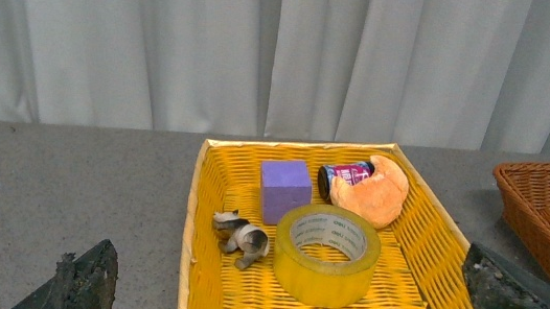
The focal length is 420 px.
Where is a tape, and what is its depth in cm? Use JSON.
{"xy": [333, 285], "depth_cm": 40.4}
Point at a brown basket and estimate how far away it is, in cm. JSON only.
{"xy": [542, 193], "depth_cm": 57.8}
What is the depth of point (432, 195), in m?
0.50
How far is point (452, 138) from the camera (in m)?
0.73
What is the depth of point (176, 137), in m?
0.72
